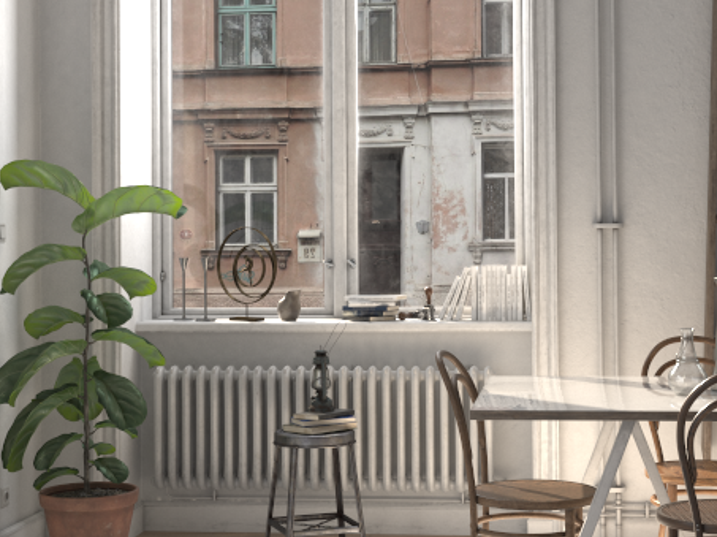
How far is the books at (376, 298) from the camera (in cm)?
634.3
